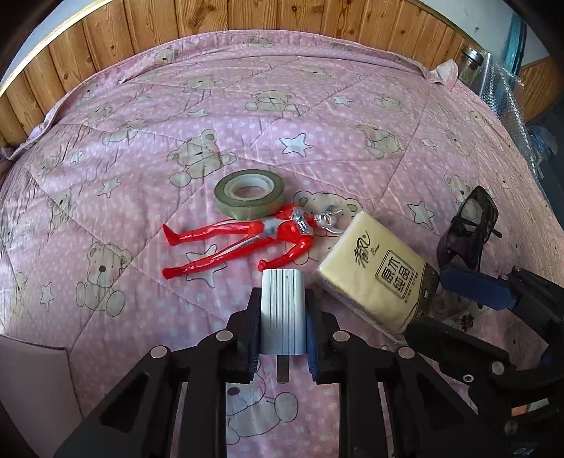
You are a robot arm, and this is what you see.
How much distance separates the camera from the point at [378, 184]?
17.0 centimetres
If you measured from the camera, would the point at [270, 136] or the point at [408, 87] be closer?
the point at [270, 136]
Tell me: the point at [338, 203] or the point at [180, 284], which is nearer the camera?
the point at [180, 284]
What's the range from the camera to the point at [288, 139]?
18.3 centimetres
